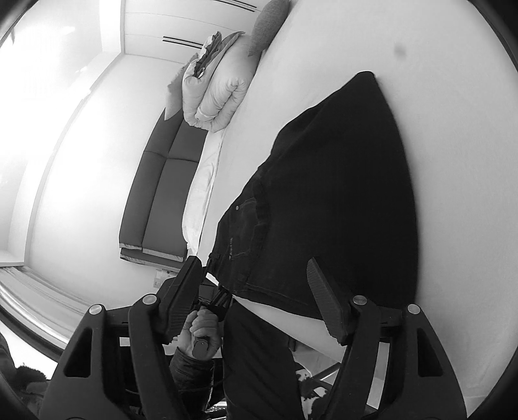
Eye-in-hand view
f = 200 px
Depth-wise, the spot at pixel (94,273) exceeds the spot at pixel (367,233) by 148 cm.
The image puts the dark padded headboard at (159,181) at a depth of 188 cm.
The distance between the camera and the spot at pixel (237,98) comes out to 106 cm.
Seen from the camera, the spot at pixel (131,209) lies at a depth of 171 cm.
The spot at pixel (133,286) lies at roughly 177 cm from the camera.
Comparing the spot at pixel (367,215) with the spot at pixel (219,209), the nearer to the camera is the spot at pixel (367,215).
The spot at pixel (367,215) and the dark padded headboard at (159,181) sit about 209 cm from each other.
